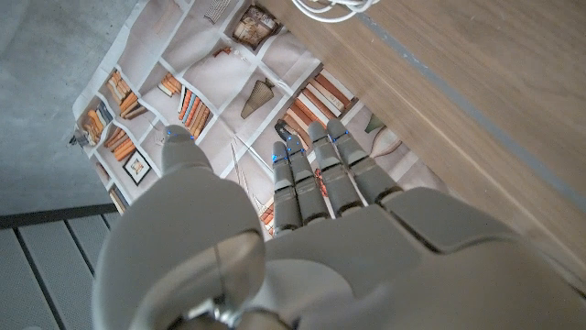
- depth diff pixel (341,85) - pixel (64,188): -0.61 meters
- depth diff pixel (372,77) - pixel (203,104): -0.28 meters
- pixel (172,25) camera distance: 0.75 meters
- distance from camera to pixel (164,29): 0.77 meters
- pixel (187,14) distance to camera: 0.74 meters
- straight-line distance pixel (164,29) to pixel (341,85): 0.70 meters
